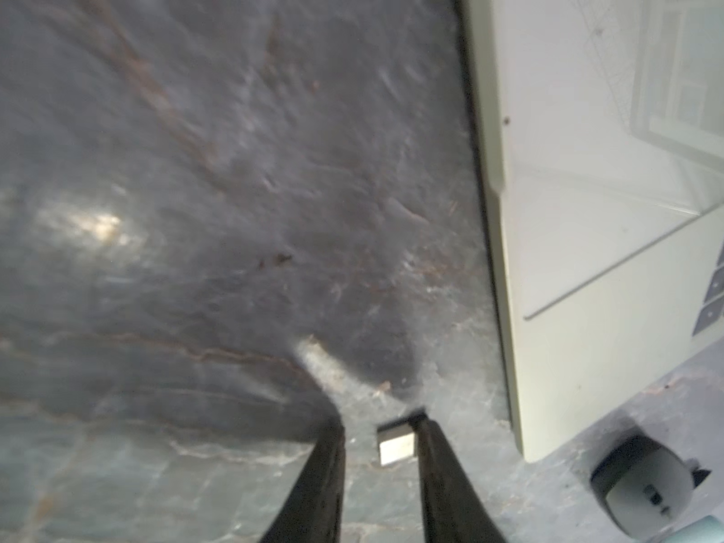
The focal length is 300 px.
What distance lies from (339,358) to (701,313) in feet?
0.554

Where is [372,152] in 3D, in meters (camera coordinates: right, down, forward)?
(0.002, -0.024, 0.064)

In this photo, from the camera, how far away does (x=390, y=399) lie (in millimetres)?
101

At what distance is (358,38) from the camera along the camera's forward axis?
0.055m

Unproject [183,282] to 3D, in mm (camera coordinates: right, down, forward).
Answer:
(-37, 2, 65)

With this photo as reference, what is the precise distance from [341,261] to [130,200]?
4.1cm

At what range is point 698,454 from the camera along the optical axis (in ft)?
0.878

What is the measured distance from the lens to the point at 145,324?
66 millimetres

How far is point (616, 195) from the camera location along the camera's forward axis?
0.084 meters

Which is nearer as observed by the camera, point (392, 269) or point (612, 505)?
point (392, 269)

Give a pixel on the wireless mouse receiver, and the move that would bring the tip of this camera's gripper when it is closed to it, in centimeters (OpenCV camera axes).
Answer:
[397, 446], offset (0.9, 1.0, 1.5)

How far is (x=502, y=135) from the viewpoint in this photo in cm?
6.5

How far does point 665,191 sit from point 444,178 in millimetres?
75

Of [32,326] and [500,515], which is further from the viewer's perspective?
[500,515]

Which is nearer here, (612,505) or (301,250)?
(301,250)

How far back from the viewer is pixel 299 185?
0.063 metres

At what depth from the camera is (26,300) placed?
0.058 m

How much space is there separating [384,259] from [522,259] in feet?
0.130
